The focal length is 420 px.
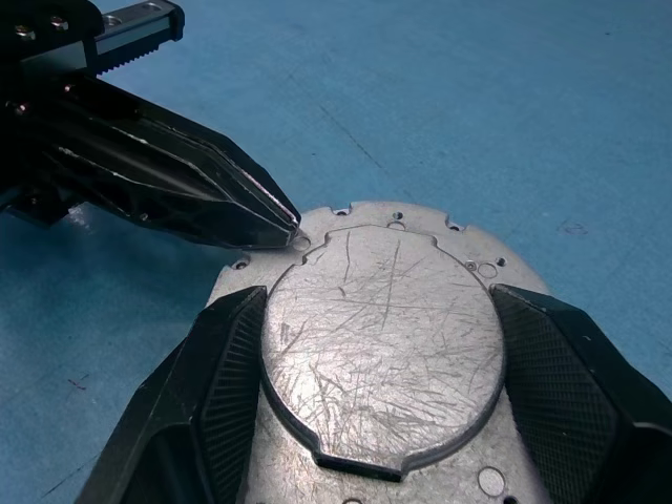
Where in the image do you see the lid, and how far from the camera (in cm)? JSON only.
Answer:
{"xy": [383, 336], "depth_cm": 9.3}

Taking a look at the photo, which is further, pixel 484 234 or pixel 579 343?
pixel 484 234

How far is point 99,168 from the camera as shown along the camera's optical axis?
0.11 metres

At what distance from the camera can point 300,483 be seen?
0.252ft

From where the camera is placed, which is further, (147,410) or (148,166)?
(148,166)

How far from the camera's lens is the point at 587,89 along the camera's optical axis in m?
0.23

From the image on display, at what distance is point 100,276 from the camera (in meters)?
0.15

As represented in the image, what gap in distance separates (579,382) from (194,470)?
0.206 ft

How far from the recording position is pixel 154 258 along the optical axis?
15.5 cm

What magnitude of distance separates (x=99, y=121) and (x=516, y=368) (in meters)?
0.12

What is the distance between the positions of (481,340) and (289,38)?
222 mm

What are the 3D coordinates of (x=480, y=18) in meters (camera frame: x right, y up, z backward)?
(0.097, 0.153, -0.266)

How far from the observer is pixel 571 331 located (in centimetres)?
7.4

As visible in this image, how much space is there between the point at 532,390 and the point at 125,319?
125mm

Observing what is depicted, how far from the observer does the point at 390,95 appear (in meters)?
0.22

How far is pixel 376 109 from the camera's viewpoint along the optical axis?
8.21 inches

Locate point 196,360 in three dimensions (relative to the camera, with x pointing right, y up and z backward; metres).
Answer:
(-0.023, -0.018, -0.071)

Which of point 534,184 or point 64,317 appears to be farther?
point 534,184
